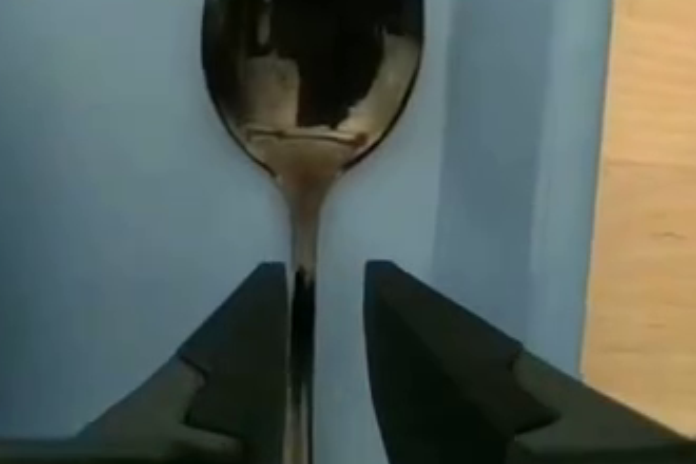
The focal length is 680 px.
Q1. Approach-axis distance from fingertips to the spoon near column 313, row 32, please. No need to be exact.
A1. 25 millimeters.

Q2. how far is the spoon near column 313, row 32 off the gripper line vertically in the hand cam
No need to be exact.
A2. Up 38 millimeters.

Q3. Estimate the left/right move needed to align the gripper with the spoon near column 313, row 32. No need to be exact.
A3. Left 3 millimeters.

